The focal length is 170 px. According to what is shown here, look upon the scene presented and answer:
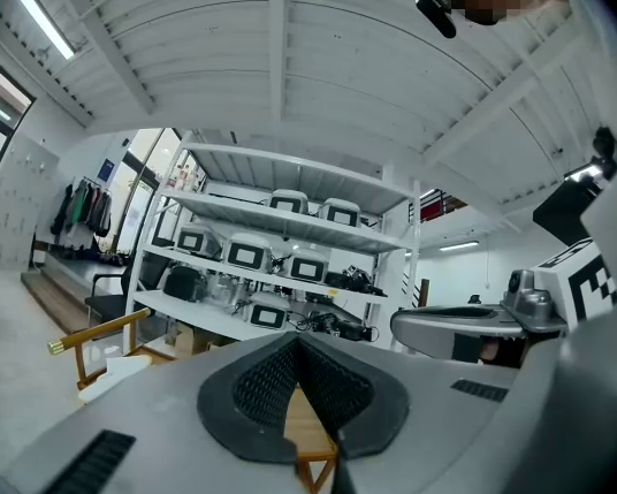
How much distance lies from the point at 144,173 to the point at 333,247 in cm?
541.1

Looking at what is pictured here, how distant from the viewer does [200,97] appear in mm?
1479

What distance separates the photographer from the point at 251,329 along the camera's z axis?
1063 millimetres

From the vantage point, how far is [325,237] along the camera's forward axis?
1.481 m

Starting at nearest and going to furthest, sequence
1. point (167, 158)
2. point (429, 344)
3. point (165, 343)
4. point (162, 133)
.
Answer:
point (429, 344) < point (165, 343) < point (162, 133) < point (167, 158)

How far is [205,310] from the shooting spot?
112.4 centimetres

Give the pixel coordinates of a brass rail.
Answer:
[97,332]

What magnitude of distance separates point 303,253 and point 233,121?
1821 mm

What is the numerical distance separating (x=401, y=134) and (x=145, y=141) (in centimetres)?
575.8

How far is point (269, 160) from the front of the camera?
1219 millimetres

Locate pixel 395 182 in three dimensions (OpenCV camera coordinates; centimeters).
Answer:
(96.2, -70.6, 177.0)

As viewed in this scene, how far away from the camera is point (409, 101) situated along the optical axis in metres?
1.330

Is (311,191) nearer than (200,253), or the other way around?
(200,253)

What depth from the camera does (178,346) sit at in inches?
36.20

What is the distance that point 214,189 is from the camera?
1.633 meters

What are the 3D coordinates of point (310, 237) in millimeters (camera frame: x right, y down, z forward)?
(17, -86, 1616)

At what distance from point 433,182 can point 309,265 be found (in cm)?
209.2

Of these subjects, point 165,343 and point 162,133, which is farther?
point 162,133
